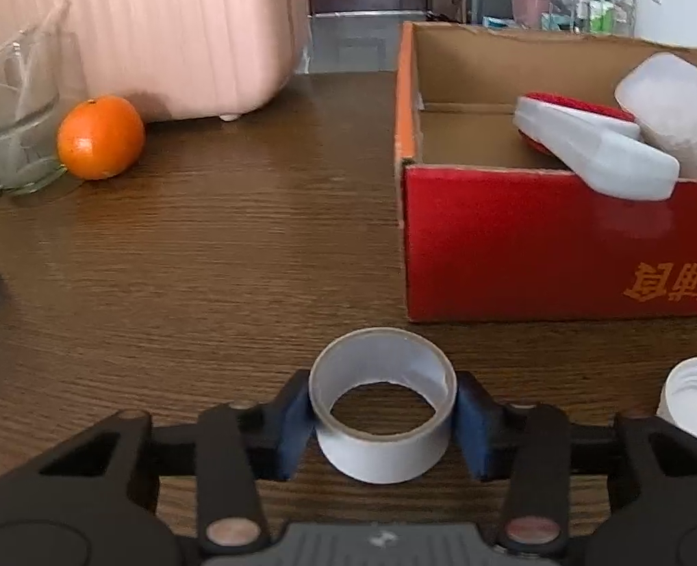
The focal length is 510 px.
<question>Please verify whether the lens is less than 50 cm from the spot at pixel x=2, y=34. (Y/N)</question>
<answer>Y</answer>
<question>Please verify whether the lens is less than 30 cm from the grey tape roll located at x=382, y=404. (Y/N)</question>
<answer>Y</answer>
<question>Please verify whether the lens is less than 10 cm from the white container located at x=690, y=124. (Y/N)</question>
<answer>N</answer>
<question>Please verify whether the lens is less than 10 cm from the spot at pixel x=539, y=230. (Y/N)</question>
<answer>N</answer>
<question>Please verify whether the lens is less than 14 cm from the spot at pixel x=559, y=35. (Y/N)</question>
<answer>N</answer>
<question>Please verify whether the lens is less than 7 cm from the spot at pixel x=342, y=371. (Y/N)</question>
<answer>N</answer>
